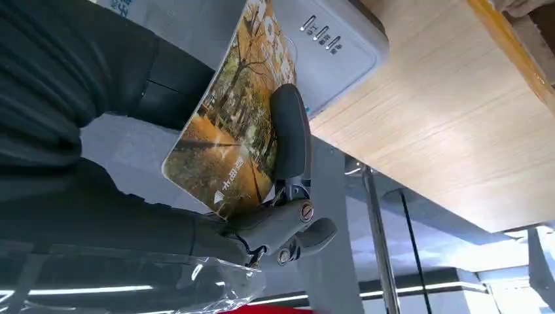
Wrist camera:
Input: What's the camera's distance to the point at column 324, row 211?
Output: About 50.8 inches.
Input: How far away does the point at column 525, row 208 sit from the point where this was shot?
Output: The point at column 525, row 208 sits about 15.1 inches away.
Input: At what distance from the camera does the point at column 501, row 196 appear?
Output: The camera is 13.7 inches from the point at column 501, row 196.
